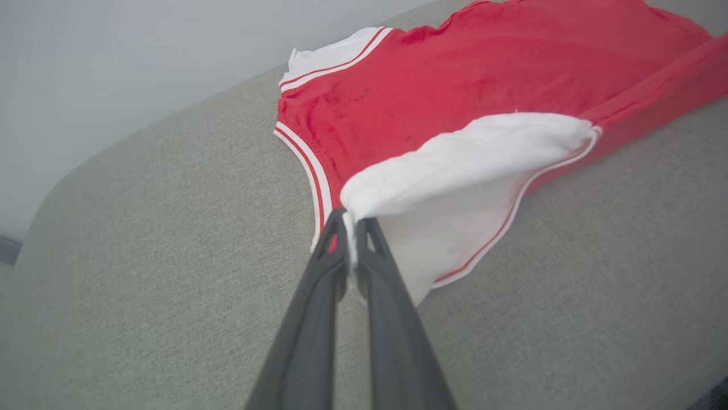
Compare the depth of pixel 145,191 and pixel 73,330. Which is farther?
Answer:
pixel 145,191
How much distance separates the camera from pixel 269,125?
Answer:
approximately 31.5 cm
I need the actual distance from pixel 132,297 to pixel 269,125, not the on-screen one.
Answer:
approximately 20.7 cm
Estimate the distance from the camera to pixel 132,297.
Answer:
approximately 22.7 cm
Tell me if pixel 534,280 is farther away than pixel 156,246. True or false?
Answer:
false
How far is pixel 276,16 from me, looking through this camera?
Answer:
approximately 49.8 cm
Find the real distance, not the image one, between pixel 276,16 and pixel 534,280.
Answer:
approximately 56.3 cm
